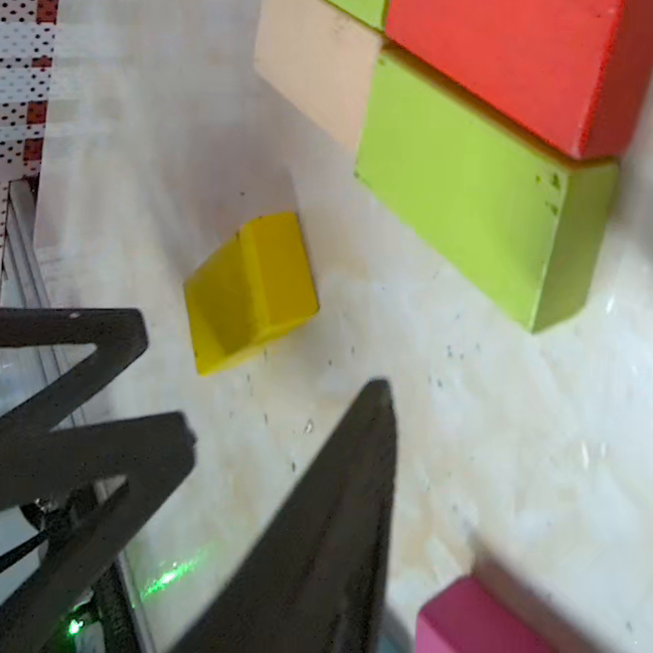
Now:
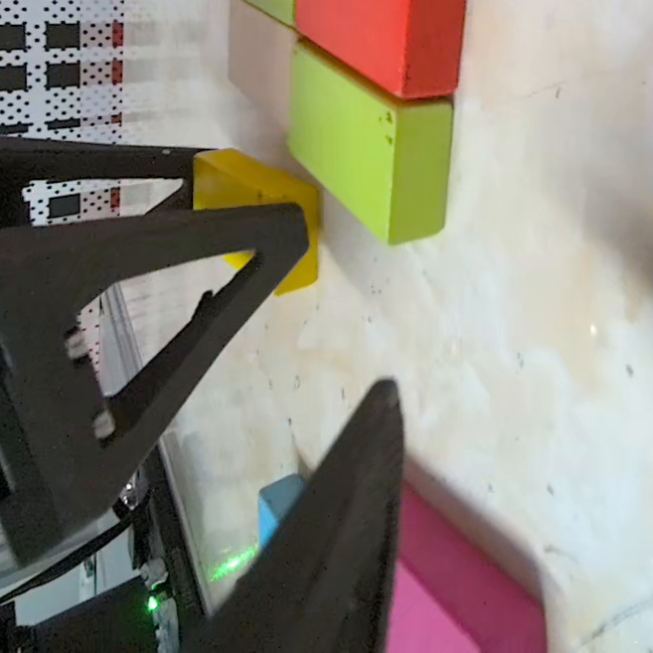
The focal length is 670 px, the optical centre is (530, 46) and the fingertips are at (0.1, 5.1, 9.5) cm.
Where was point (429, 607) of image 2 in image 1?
out of view
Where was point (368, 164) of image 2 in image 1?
[499, 223]
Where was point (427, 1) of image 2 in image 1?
[626, 41]
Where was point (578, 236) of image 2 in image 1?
out of view
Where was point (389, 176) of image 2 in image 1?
[546, 251]
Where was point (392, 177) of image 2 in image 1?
[550, 253]
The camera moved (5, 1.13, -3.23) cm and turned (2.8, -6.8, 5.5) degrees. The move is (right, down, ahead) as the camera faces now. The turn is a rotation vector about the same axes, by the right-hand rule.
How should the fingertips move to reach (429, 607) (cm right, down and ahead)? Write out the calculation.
Same point in image 1: out of view, so can't triangulate
Estimated depth ≈ 13.7 cm
Right of the camera ≈ -2.1 cm
Down from the camera ≈ 10.7 cm
Offset = (right, down, depth) - fingertips = (-2.1, 10.7, 13.7) - (0.1, 5.1, 9.5) = (-2.2, 5.6, 4.2) cm
Would closing now pinch that exact spot? no
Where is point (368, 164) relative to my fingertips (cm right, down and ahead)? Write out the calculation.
Same point in image 1: (499, 223)
Lens distortion: small
Without the rotation = (499, 223) rotated by (-2.8, 6.8, -5.5) degrees = (598, 257)
Shift in x = 598 - 368 = 230 px
Pixels from centre = 598 - 530 = 68 px
Depth = (focal length · move right - pixels from centre · move ahead) / shift = (670 · 5 - 68 · (-3.23)) / 230 = (3350 - (-219.64)) / 230 = 3569.64 / 230 = 15.5 cm
Right of the camera ≈ -3.8 cm
Down from the camera ≈ 2.5 cm
Offset = (right, down, depth) - fingertips = (-3.8, 2.5, 15.5) - (0.1, 5.1, 9.5) = (-3.9, -2.6, 6.0) cm
Would closing now pinch that exact spot? no
